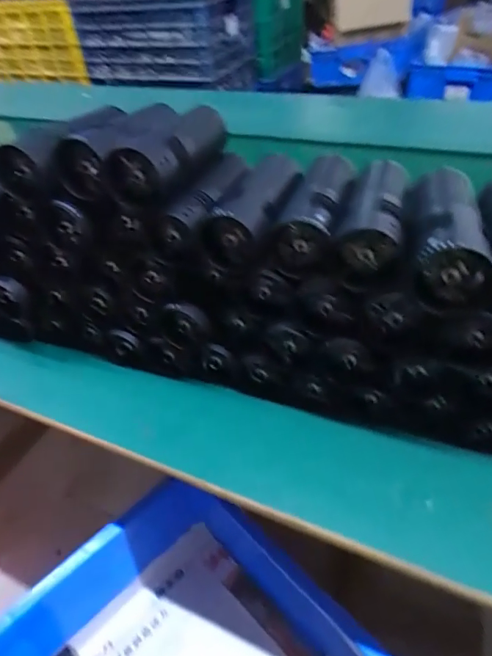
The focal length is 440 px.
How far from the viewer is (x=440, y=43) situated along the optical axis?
2.033 m

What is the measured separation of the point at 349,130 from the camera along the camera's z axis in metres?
1.415

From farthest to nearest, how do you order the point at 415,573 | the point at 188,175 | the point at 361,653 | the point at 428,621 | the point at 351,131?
the point at 351,131
the point at 428,621
the point at 361,653
the point at 188,175
the point at 415,573

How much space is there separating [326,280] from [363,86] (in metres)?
1.890

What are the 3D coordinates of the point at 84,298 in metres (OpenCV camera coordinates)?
(-0.184, -0.034, 0.506)

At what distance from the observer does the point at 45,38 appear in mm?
2014

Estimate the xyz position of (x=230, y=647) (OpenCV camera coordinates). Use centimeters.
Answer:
(-2.1, 43.4, 60.3)

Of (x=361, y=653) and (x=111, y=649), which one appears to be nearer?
(x=361, y=653)

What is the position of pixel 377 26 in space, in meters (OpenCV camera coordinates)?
(0.593, -1.367, 2.009)

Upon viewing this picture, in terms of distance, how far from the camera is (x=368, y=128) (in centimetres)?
140.0

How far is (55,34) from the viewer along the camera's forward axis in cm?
201.0

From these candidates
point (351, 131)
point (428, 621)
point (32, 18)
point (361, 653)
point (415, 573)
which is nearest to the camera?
point (415, 573)

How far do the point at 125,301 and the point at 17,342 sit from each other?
0.672 ft

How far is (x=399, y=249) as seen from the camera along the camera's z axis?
0.334 m

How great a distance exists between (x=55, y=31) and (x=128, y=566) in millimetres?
2274

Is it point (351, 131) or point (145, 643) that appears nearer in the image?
point (145, 643)

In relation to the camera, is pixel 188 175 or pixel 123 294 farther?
pixel 123 294

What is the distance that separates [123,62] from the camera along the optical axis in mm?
1957

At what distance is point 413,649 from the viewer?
1.962 feet

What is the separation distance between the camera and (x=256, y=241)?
38.3cm

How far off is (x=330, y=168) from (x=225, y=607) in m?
0.607

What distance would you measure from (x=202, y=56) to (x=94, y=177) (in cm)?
173.5

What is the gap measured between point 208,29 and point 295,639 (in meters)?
2.101
